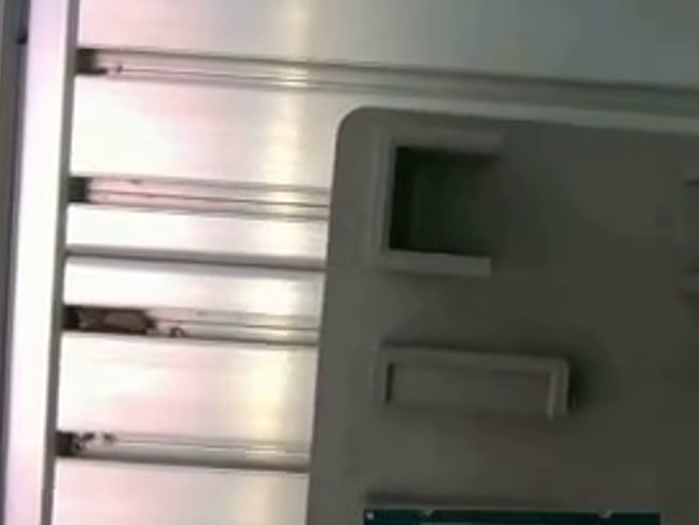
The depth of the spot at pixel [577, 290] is 0.306 meters.
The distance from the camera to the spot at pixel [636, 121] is 0.310 meters.
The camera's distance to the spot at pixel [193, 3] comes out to 0.317 meters.
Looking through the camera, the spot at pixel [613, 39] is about 0.309 meters away.
